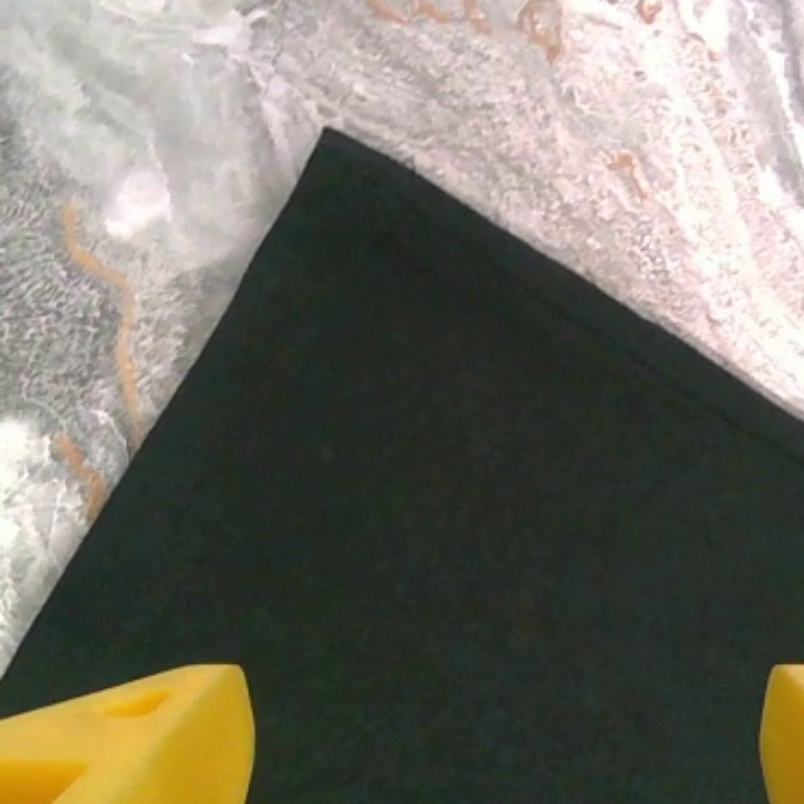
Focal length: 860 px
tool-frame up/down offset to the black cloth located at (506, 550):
4.6 cm down
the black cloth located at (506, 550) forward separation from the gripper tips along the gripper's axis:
9.4 cm
